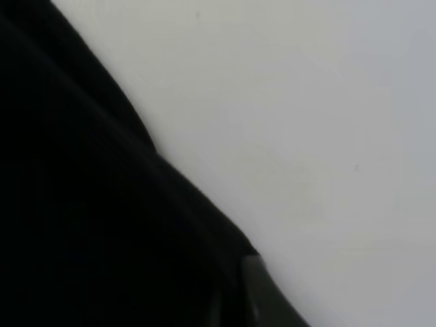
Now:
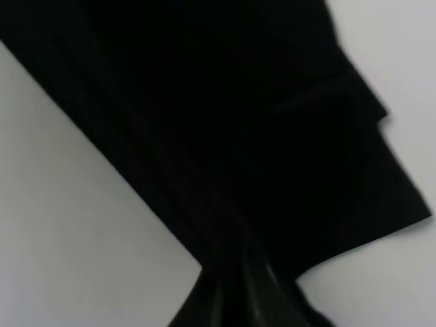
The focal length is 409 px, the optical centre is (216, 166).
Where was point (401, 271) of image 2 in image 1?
out of view
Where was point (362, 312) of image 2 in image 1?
out of view
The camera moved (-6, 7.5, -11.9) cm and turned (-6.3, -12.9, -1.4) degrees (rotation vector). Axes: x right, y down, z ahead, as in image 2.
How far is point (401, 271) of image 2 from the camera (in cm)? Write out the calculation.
In image 1: out of view, so can't triangulate
Depth by eye ≈ 27.0 cm
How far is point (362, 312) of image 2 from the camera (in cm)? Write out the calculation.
In image 1: out of view, so can't triangulate
Depth by eye ≈ 27.3 cm
